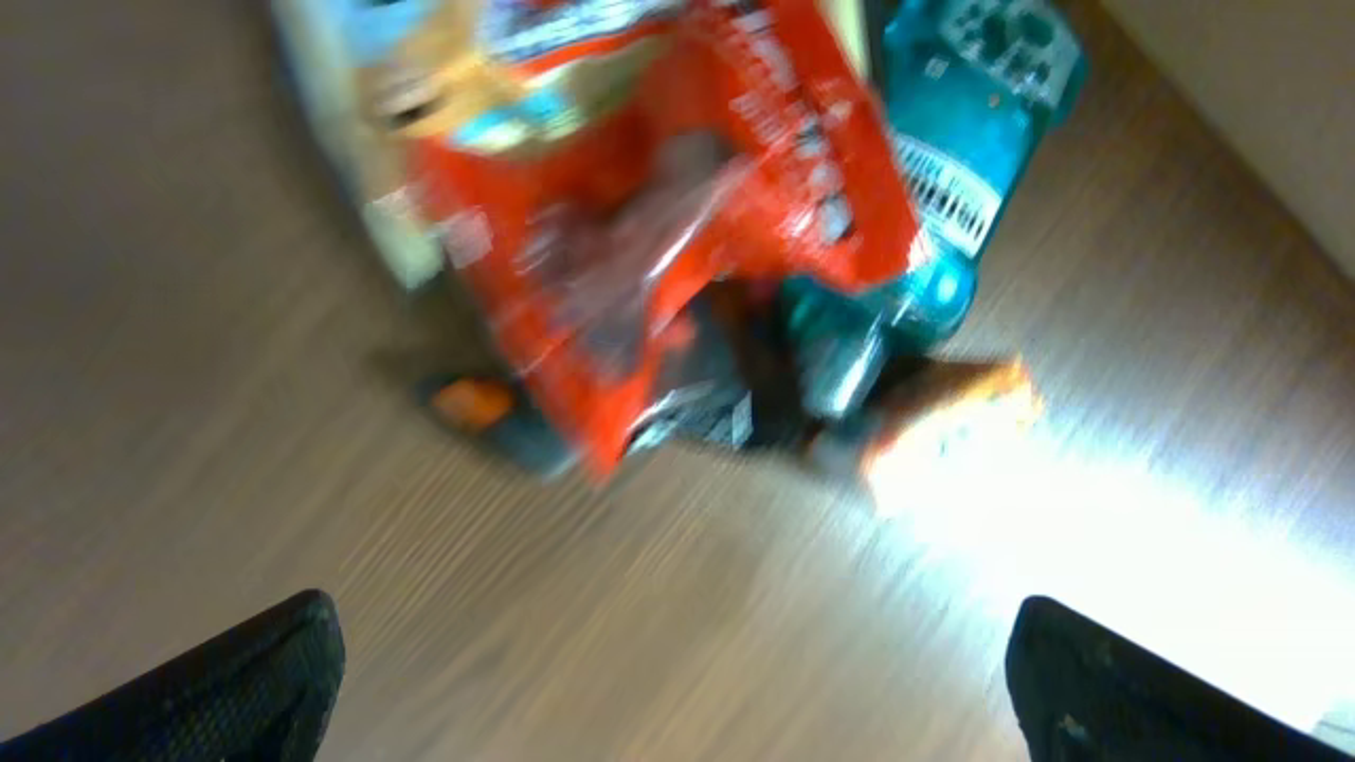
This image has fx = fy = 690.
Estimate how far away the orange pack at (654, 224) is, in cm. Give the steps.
Real size ≈ 14.2 cm
Opposite edges: (490, 319), (872, 100)
Size in pixels = √((872 - 490)² + (319 - 100)²) = 440 px
Depth = focal length · real size / size in pixels = 690 · 14.2 / 440 = 22.3 cm
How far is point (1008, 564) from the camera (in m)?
0.314
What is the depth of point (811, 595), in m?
0.296
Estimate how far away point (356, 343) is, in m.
0.252
